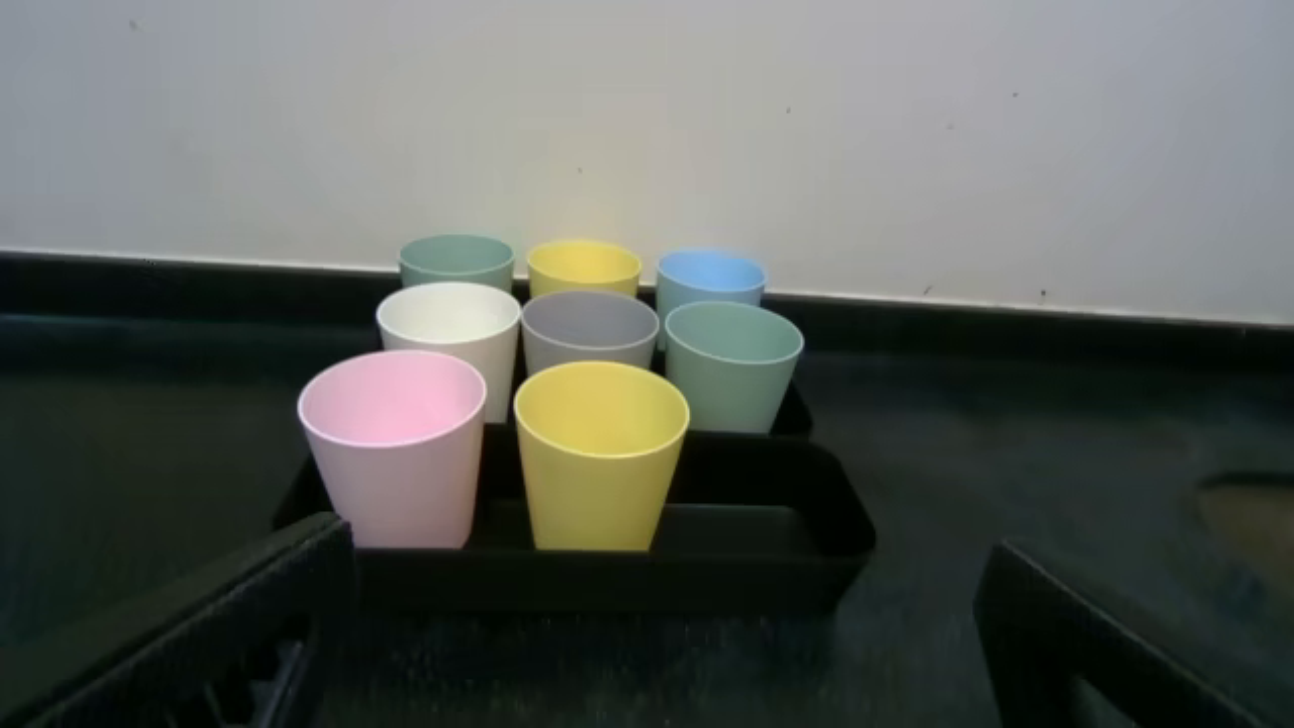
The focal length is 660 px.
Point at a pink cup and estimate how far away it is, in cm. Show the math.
Location: (389, 405)
Endpoints: (392, 352), (392, 547)
Apparent span = 547 - 352 = 195 px
True span ≈ 8.6 cm
Depth = focal length · true span / apparent span = 660 · 8.6 / 195 = 29.1 cm
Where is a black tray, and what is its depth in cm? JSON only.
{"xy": [765, 534], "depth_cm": 34.5}
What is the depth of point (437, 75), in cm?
42.1
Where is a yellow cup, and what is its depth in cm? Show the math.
Location: (603, 415)
Endpoints: (601, 362), (601, 549)
Apparent span = 549 - 362 = 187 px
True span ≈ 8.5 cm
Depth = focal length · true span / apparent span = 660 · 8.5 / 187 = 30.0 cm
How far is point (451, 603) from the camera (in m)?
0.279
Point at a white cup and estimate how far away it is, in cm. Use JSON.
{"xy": [455, 320], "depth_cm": 37.2}
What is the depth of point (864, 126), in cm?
45.9
